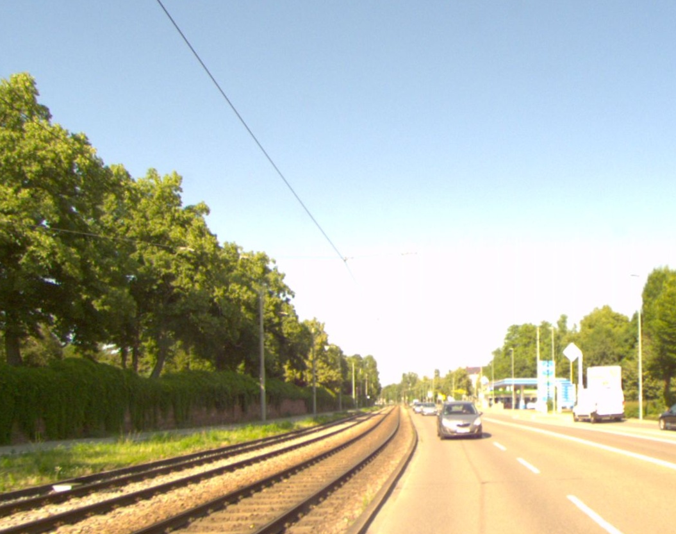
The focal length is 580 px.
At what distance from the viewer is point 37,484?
11895mm

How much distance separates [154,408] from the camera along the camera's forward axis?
3064 cm

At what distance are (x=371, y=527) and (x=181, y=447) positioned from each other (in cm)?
1264

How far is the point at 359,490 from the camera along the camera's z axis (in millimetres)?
10747

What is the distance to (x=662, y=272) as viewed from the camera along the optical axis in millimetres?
37264

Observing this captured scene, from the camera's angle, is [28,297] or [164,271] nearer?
[28,297]

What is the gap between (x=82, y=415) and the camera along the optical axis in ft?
82.3

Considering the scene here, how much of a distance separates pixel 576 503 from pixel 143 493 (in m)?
8.59

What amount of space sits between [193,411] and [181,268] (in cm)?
938

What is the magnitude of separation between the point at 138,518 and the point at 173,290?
111ft

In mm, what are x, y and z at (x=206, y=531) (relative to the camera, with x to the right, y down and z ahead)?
(-1795, 3656, 8056)

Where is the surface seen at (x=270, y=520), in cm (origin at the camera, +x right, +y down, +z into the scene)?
(-101, 380, 860)

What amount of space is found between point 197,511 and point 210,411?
27607mm

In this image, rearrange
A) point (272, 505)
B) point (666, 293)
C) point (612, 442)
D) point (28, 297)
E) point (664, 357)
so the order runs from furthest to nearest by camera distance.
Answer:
point (664, 357)
point (666, 293)
point (28, 297)
point (612, 442)
point (272, 505)

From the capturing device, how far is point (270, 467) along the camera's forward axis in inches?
606

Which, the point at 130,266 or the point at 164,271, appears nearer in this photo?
the point at 130,266

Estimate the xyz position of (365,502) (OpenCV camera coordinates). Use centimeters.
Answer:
(44, 377, 900)

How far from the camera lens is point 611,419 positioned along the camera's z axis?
3607 cm

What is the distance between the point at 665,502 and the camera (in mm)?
7725

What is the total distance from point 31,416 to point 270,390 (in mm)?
26176

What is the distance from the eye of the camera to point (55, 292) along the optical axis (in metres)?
29.9

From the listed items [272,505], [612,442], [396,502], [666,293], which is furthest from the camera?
[666,293]

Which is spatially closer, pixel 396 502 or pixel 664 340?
pixel 396 502
